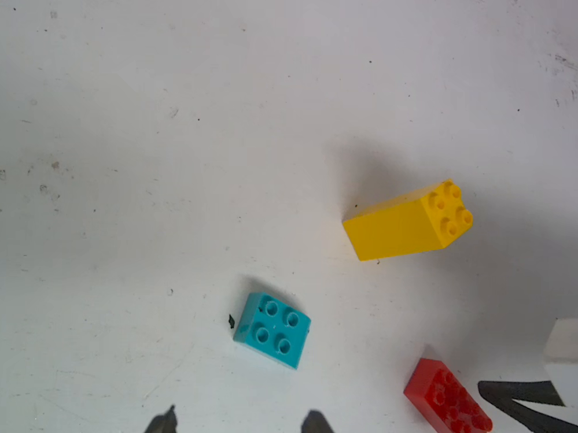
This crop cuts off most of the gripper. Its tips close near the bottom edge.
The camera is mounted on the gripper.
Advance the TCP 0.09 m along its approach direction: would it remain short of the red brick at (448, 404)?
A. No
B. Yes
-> B
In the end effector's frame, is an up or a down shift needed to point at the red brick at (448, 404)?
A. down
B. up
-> A
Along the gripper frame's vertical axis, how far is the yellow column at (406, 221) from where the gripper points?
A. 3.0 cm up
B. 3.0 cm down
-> B
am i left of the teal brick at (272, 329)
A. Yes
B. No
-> A
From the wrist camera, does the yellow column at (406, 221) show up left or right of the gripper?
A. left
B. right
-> B
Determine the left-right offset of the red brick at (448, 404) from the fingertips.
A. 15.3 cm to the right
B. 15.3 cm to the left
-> A
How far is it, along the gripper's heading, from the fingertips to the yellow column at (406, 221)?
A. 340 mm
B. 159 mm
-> B
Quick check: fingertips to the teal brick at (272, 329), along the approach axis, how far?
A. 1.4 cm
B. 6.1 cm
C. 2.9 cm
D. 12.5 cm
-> D
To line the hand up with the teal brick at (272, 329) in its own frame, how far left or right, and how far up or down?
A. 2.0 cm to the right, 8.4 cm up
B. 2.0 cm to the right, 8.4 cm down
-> B
